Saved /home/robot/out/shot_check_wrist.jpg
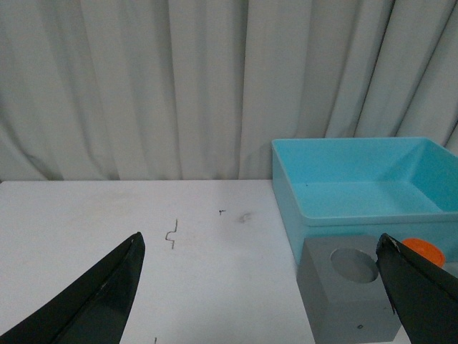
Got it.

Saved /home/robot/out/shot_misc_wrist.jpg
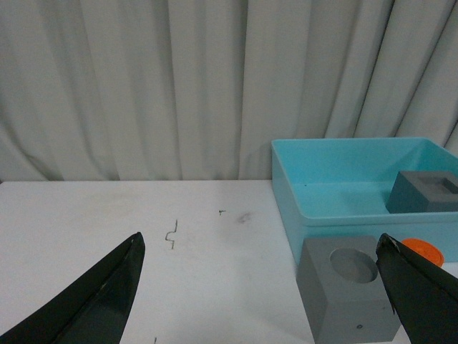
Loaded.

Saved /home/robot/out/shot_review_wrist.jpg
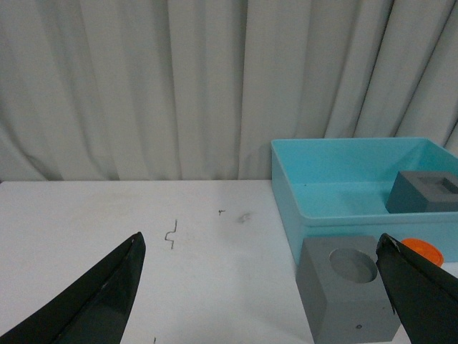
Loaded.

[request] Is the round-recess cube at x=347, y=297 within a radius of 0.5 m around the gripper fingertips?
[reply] yes
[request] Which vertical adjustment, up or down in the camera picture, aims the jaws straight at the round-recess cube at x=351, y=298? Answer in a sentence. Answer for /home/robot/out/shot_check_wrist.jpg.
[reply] In image space, the end effector points at the round-recess cube at x=351, y=298 after moving down.
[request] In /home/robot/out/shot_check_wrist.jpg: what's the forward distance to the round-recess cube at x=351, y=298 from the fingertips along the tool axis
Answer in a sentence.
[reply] Along the tool axis, the round-recess cube at x=351, y=298 sits beyond the tool tip by 0.105 m.
